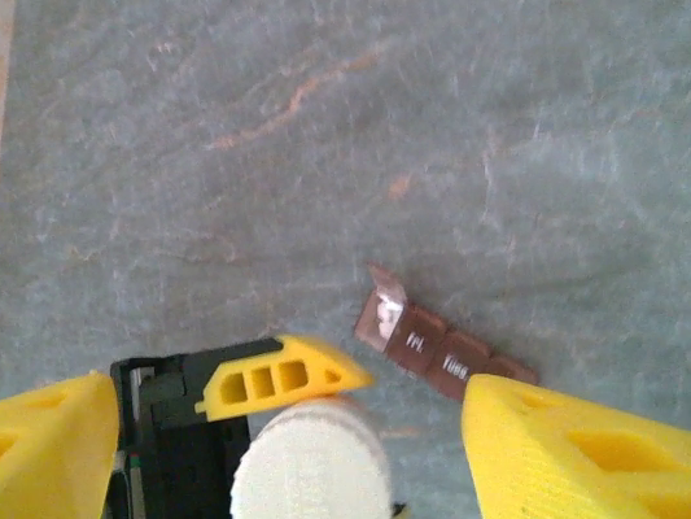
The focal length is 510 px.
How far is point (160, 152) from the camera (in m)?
0.49
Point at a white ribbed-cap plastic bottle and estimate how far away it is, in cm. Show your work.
Location: (316, 469)
Edges: (241, 461), (386, 461)
Span in the image = 386 − 241 = 145 px
Real span ≈ 3.8 cm
Depth = focal length × real span ÷ span in the image = 510 × 3.8 ÷ 145 = 13.4 cm
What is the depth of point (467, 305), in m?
0.33
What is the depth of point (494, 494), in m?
0.08
